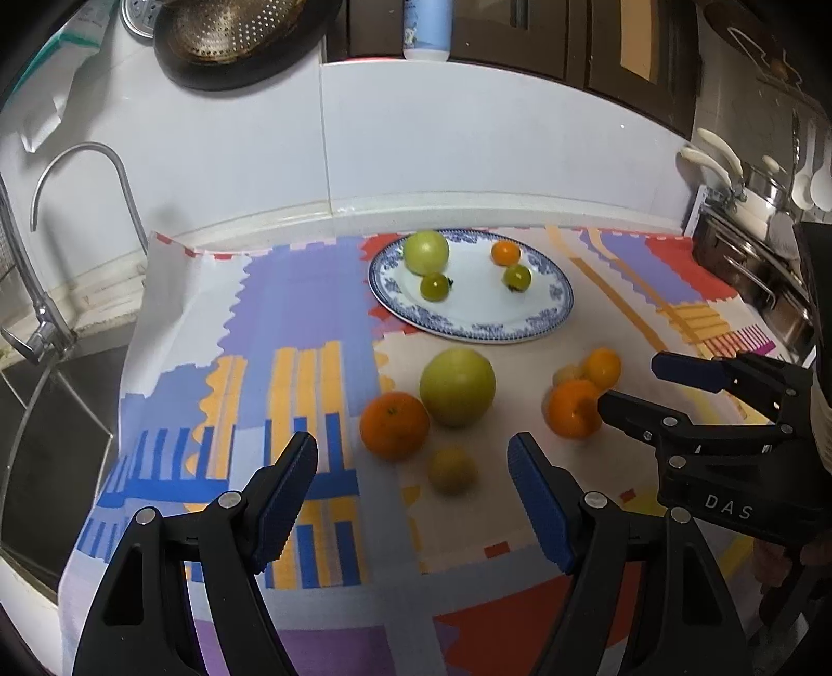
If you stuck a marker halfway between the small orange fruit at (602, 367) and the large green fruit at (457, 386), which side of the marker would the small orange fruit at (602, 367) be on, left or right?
right
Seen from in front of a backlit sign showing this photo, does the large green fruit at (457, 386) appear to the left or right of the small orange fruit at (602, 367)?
left
